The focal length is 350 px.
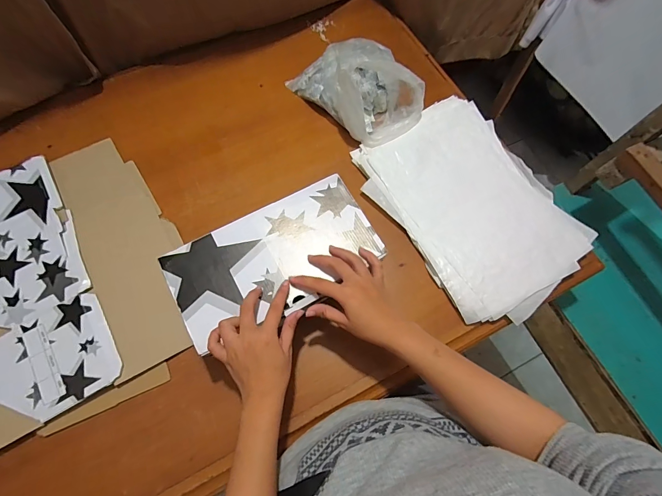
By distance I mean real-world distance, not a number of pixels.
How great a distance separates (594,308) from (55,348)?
109.3cm

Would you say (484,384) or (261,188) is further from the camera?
(261,188)

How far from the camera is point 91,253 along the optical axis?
21.83 inches

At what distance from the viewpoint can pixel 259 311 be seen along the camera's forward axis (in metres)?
0.450

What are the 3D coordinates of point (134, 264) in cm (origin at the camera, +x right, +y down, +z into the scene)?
(-31.8, 2.6, 56.0)

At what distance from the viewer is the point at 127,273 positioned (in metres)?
0.552

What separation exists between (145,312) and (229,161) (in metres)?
0.304

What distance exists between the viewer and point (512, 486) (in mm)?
209

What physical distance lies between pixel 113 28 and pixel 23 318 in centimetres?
52.9

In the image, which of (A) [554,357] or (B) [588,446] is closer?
(B) [588,446]

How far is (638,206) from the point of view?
31.28 inches

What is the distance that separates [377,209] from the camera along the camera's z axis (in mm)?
612

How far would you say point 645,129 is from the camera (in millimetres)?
633

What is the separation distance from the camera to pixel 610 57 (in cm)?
74.4

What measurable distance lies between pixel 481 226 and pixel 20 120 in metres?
0.884

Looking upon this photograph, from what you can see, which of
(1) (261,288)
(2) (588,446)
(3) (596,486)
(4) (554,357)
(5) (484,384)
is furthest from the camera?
(4) (554,357)

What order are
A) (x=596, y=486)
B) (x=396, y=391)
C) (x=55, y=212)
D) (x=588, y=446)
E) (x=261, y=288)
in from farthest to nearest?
(x=55, y=212) > (x=396, y=391) > (x=261, y=288) > (x=588, y=446) > (x=596, y=486)

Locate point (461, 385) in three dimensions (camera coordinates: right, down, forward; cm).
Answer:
(14.3, 15.1, 38.2)

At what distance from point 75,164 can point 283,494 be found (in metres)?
0.633

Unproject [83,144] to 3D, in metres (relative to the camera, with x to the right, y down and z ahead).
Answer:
(-0.464, -0.194, 0.647)

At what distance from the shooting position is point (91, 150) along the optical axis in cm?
64.1

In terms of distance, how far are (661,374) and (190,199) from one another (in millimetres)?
1033
